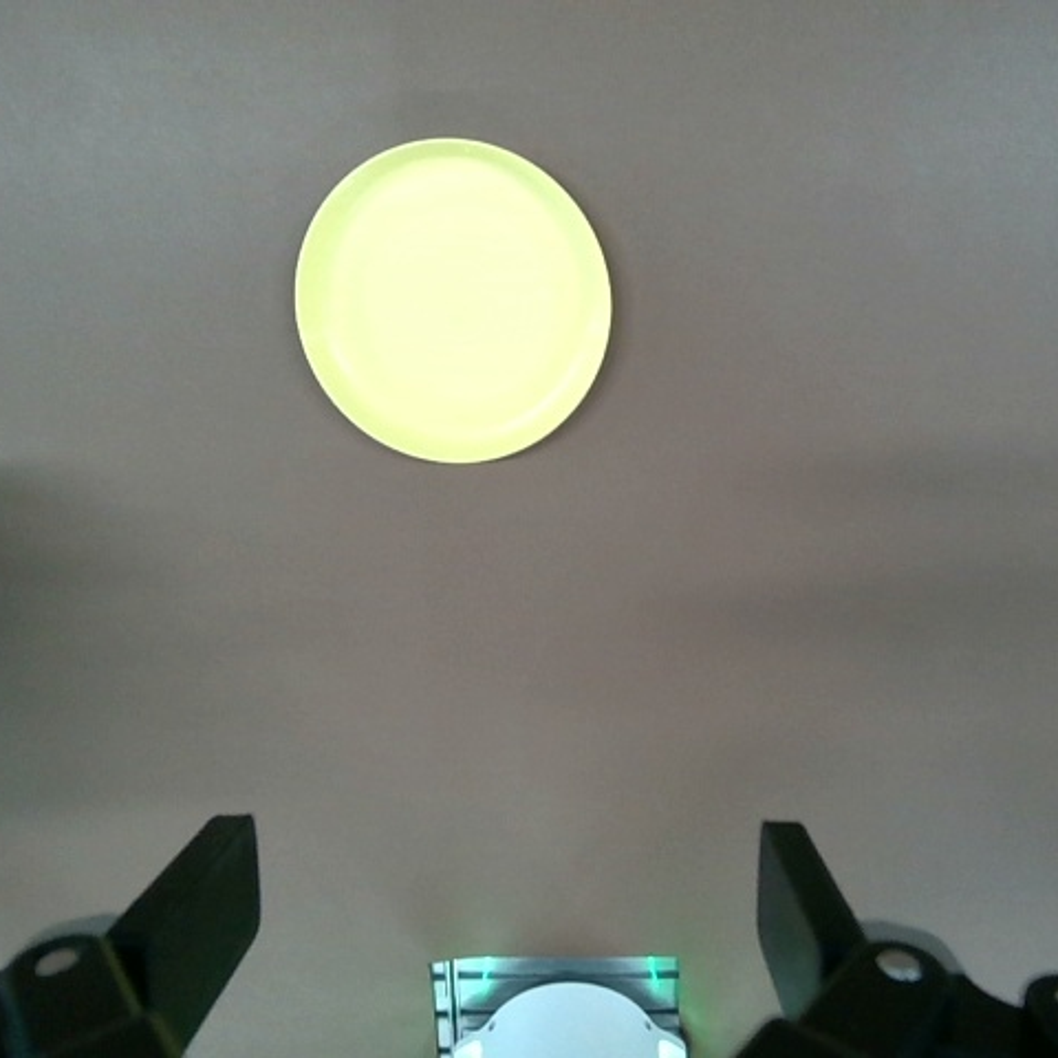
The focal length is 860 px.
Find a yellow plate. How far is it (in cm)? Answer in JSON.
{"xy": [452, 298], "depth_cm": 51.0}
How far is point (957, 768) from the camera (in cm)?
61.7
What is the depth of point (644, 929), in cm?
66.3
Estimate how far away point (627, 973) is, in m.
0.678
